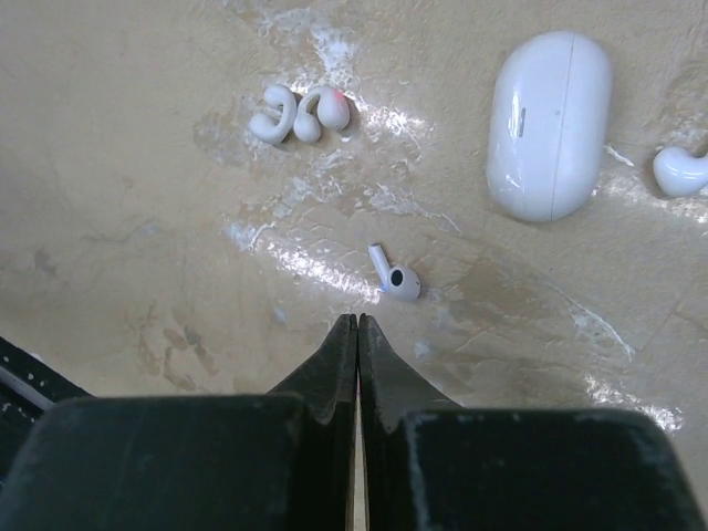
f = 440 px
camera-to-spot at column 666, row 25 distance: 155 mm
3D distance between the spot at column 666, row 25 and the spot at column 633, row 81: 20 mm
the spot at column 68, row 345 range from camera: 289 mm
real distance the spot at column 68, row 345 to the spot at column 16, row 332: 54 mm
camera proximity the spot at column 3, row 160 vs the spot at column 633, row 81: the spot at column 633, row 81
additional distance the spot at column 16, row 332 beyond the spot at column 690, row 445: 143 mm
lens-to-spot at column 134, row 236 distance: 257 mm
